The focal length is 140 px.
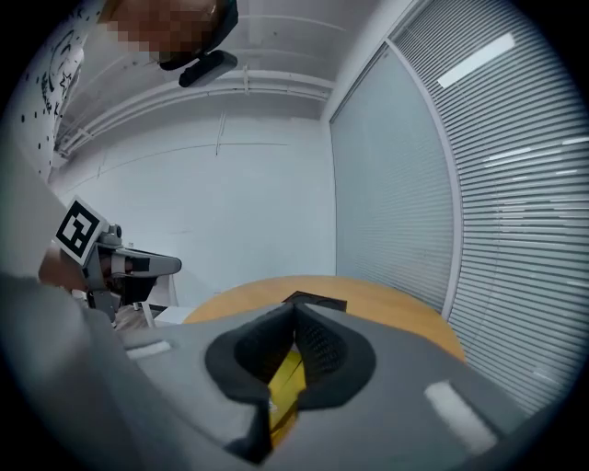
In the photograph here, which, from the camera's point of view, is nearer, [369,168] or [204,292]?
[369,168]

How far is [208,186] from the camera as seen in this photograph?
4.726 feet

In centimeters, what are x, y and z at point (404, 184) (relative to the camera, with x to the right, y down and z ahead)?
(60.4, -28.9, 63.4)

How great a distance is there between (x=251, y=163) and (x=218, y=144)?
1.723 feet

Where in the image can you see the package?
[283, 381]

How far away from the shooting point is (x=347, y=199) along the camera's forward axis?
1.223 metres

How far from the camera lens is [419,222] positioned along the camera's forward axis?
1.865 ft

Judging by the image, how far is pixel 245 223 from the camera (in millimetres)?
1529

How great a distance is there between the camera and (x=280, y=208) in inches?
62.06

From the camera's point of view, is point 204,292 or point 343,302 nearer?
point 343,302

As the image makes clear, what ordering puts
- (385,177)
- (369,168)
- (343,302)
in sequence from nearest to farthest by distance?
(343,302) → (385,177) → (369,168)

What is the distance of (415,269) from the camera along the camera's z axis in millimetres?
589

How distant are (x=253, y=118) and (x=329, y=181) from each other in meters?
1.341

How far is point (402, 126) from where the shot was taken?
555mm

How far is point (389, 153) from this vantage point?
697 mm

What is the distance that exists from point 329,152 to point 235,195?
1.216m

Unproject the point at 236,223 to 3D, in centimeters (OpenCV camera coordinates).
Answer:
(-68.9, -15.1, 151.5)

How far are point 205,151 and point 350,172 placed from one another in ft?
5.636
